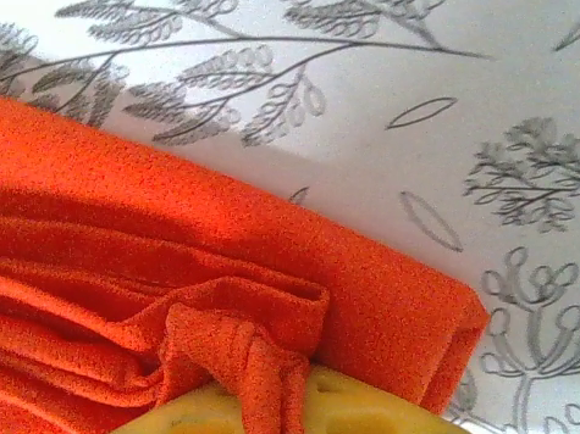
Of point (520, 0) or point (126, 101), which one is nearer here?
point (520, 0)

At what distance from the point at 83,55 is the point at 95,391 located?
64mm

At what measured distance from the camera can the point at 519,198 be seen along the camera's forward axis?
7.8 cm

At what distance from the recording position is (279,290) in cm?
8.1

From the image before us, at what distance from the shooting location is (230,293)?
8.2 centimetres

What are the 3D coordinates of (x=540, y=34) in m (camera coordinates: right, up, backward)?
(0.037, 0.027, -0.070)

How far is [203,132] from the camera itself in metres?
0.088

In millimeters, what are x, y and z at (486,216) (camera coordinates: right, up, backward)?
(33, 0, -80)

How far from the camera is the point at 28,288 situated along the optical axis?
0.086 m

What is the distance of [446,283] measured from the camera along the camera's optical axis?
8.2 centimetres

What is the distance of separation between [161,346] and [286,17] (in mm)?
61

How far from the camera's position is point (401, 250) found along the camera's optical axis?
0.086 meters

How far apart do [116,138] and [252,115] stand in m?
0.027

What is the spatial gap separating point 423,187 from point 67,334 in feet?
0.233

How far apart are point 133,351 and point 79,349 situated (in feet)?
0.033

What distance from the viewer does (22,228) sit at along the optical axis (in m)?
0.089

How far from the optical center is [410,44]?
0.075 m

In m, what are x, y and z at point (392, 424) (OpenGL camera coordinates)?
(0.015, -0.030, -0.070)
